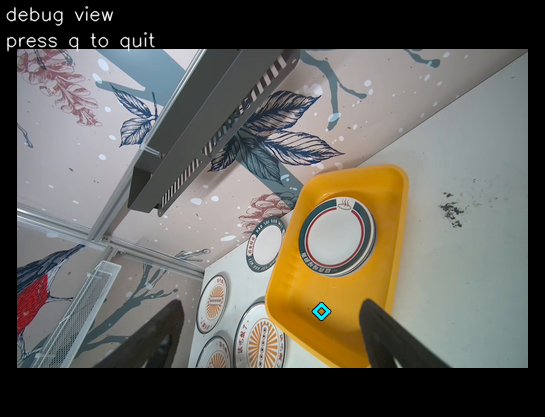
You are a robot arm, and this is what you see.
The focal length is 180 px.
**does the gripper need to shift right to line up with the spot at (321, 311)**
yes

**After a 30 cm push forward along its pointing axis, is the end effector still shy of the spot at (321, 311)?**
no

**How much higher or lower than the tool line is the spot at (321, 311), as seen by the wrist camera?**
Shift 27.6 cm down to line up.

